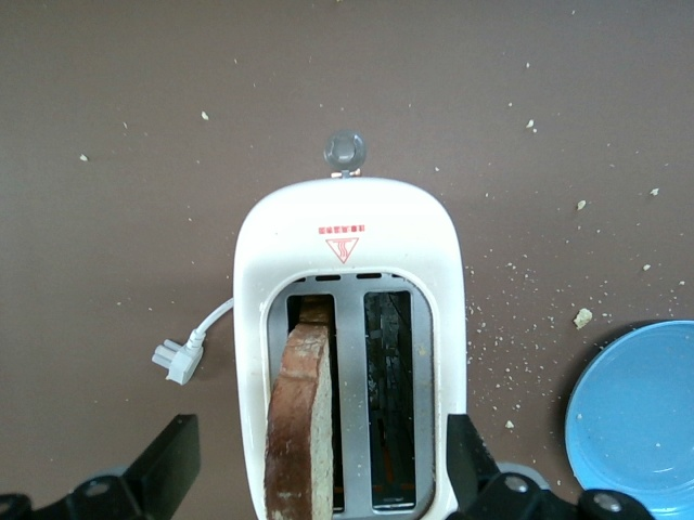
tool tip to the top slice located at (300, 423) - 0.9 centimeters
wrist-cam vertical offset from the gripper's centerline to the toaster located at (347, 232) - up: 7.4 centimeters
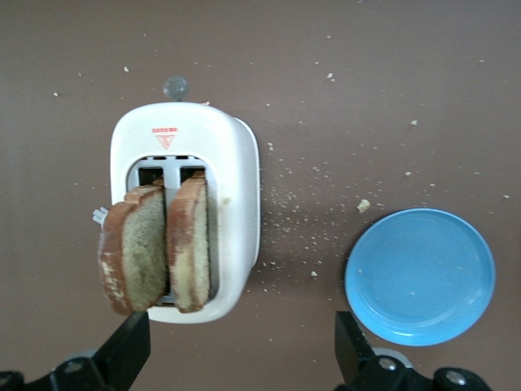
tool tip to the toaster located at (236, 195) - 15.2 centimeters
